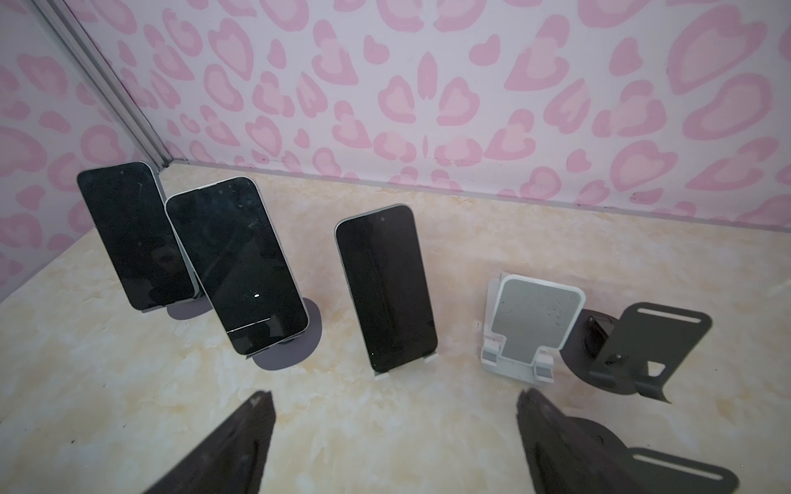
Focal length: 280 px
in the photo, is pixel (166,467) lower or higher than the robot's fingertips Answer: lower
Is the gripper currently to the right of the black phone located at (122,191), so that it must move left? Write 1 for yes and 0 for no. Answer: 1
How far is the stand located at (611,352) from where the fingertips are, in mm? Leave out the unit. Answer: 241
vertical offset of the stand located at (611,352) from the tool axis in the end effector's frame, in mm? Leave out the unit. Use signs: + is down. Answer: 95
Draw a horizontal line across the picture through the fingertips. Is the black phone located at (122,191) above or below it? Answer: above
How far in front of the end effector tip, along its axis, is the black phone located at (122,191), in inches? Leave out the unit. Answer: 8.4
